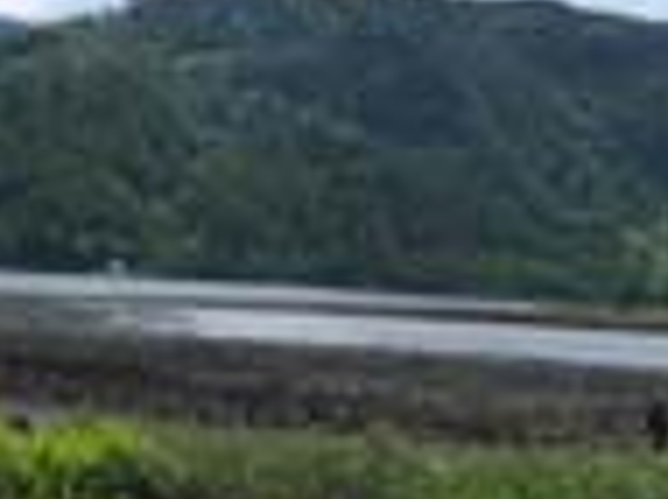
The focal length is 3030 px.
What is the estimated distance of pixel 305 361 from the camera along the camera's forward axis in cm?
7595

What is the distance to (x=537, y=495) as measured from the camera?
1177cm

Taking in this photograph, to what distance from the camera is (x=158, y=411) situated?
5114cm

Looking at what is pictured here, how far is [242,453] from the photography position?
574 inches

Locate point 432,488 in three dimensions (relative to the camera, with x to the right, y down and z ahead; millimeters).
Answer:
(397, 964, 12221)

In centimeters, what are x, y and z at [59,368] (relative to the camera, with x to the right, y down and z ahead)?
(-581, 253, 6422)

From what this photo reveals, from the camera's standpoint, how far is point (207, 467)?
1363 cm

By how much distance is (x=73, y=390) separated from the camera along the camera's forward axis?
186ft

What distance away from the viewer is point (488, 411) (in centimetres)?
5868

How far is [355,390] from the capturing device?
62720 mm

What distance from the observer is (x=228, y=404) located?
54.7 m
